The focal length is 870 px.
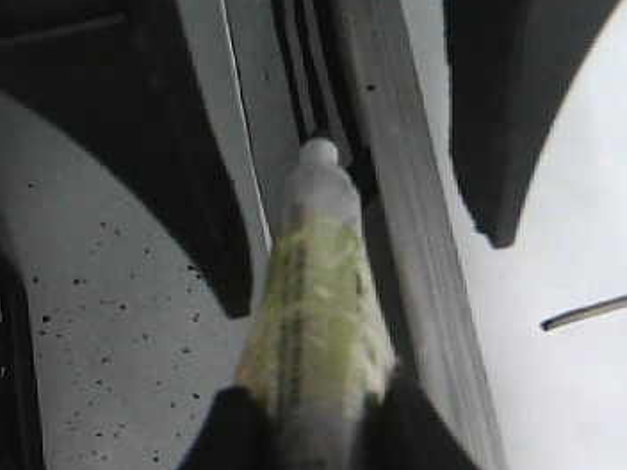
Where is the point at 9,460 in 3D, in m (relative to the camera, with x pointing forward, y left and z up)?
(0.903, 0.310, -0.230)

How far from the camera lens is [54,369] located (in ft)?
3.401

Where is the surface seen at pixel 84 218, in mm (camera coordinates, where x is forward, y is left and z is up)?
(1089, 285, 21)

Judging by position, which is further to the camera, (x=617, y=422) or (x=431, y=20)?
(x=431, y=20)

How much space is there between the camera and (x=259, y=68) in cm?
59.4

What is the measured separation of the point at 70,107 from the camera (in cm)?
11.0

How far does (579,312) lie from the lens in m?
0.239

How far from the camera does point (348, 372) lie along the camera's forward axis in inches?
4.36

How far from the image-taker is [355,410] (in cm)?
10.6

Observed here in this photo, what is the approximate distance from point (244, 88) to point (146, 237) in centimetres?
48.9

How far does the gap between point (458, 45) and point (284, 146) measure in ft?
1.379

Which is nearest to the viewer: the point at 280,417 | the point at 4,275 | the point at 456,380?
the point at 280,417

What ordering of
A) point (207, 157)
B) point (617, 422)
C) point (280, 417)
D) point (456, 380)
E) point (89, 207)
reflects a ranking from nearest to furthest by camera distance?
point (280, 417) → point (207, 157) → point (617, 422) → point (456, 380) → point (89, 207)

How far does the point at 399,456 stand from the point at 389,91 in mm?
195

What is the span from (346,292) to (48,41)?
53 mm

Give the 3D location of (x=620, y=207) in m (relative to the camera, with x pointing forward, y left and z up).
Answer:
(0.233, -0.082, 0.007)

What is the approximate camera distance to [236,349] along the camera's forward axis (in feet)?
3.571

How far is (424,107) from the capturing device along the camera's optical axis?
27.1 centimetres

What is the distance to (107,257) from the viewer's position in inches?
42.59

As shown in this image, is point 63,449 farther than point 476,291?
Yes

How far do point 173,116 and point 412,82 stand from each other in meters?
0.169

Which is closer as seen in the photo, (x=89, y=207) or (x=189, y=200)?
(x=189, y=200)

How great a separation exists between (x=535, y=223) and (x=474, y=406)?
0.186ft
